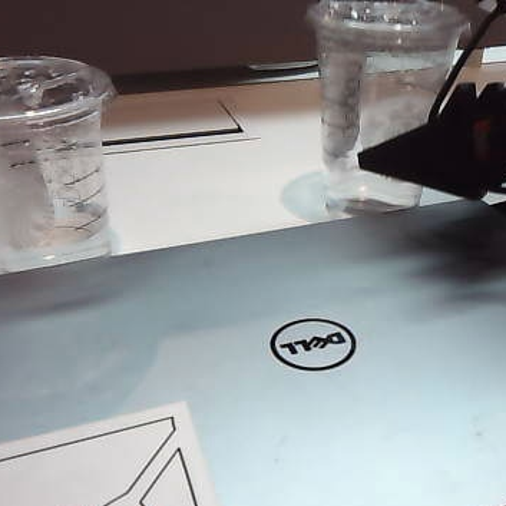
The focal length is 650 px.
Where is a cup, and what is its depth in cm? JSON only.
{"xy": [16, 121], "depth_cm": 29.8}
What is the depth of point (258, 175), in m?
0.505
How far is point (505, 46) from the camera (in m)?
0.839
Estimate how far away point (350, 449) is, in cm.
25.4
